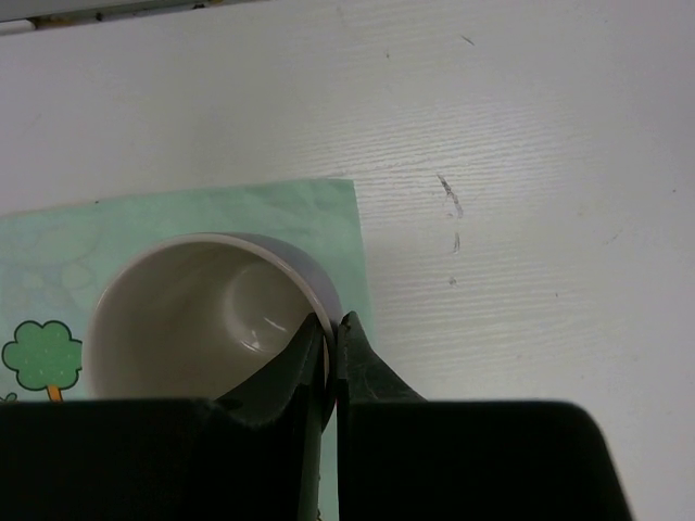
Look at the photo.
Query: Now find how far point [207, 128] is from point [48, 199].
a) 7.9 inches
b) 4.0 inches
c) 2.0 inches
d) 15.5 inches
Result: b)
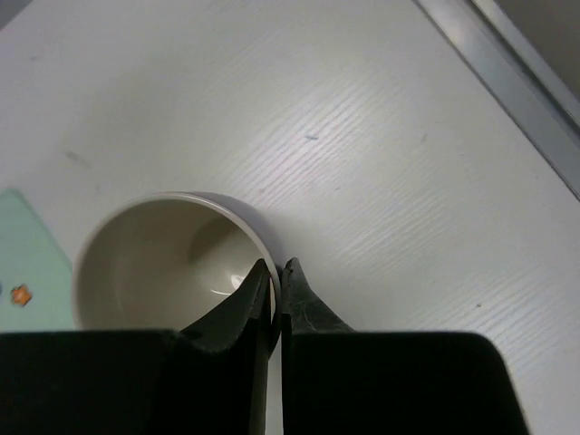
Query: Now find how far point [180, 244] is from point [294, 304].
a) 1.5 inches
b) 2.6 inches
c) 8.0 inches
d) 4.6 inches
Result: d)
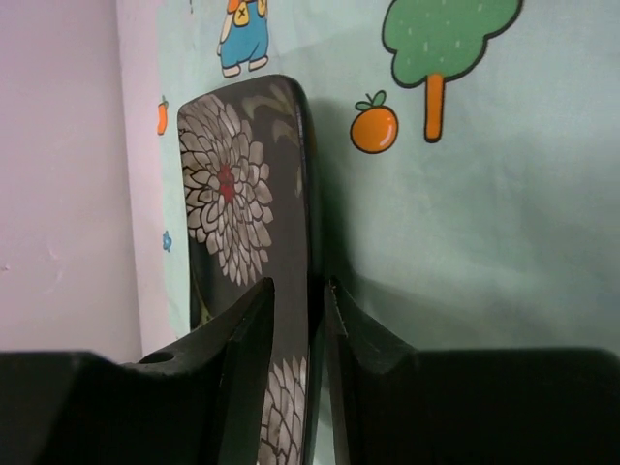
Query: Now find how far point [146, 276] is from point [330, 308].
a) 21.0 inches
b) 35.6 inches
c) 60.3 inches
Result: a)
